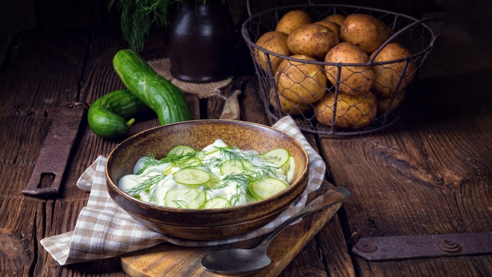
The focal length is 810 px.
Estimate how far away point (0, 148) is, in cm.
95.6
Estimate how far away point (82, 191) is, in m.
0.855
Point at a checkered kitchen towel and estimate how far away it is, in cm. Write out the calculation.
Position in the image: (131, 234)
Edge pixels: (41, 242), (324, 171)
Apparent size = √((324 − 41)² + (242 − 171)²) = 292 px
Physical size ≈ 27.1 cm
Depth = focal length × physical size / apparent size = 810 × 27.1 / 292 = 75.2 cm
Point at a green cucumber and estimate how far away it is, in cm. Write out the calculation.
Position in the image: (151, 88)
Edge pixels: (116, 54), (185, 120)
Apparent size = √((185 − 116)² + (120 − 54)²) = 95 px
Physical size ≈ 12.1 cm
Depth = focal length × physical size / apparent size = 810 × 12.1 / 95 = 103.2 cm
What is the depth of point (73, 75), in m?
1.191
